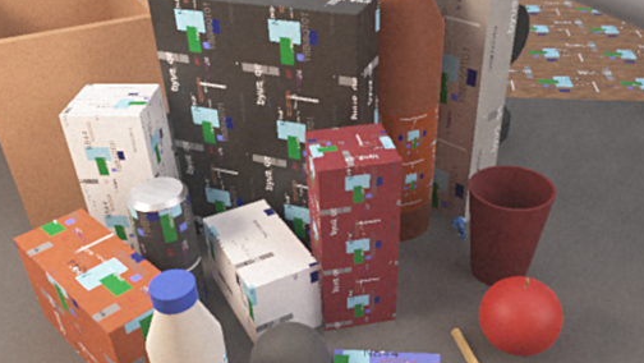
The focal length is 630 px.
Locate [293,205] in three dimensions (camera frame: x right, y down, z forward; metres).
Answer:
(-0.029, 0.025, 0.644)

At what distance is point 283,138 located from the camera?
60.7 centimetres

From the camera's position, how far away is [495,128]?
691mm

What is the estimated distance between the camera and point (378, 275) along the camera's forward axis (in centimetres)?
56.2

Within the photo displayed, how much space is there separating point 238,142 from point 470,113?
241 millimetres

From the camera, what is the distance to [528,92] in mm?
2522

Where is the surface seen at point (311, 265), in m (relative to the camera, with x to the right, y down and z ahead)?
(-0.010, 0.074, 0.552)

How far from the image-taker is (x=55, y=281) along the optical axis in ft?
1.698

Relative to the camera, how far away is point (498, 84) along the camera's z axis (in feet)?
2.169

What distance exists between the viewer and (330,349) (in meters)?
0.568

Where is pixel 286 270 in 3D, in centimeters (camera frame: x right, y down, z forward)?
(-3.1, 7.8, 54.8)

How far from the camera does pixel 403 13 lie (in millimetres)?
577

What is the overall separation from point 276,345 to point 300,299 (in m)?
0.081

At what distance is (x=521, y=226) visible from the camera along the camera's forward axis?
0.577 metres
